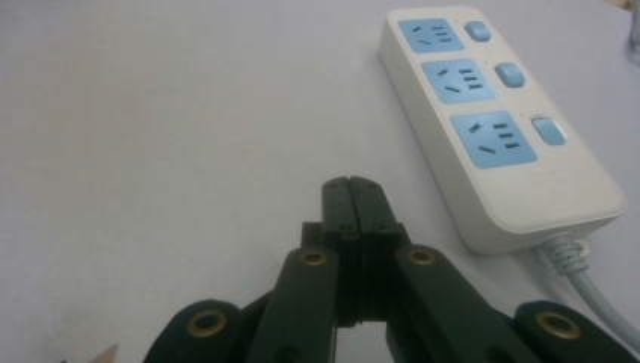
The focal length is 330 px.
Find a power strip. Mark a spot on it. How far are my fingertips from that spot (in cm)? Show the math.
Where the fingertips would meet: at (345, 200), depth: about 11.2 cm
Power strip: at (491, 114), depth: about 17.1 cm
Forward = object depth - fingertip depth = 17.1 - 11.2 = 5.9 cm
Right of the fingertips: about 8.1 cm
Down from the fingertips: about -4.2 cm
Distance = sqrt(forward^2 + right^2 + down^2) = sqrt(5.9^2 + 8.1^2 + (-4.2)^2) = 10.9 cm
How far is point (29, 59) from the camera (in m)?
0.214
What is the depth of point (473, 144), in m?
0.160
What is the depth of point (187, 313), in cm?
5.9
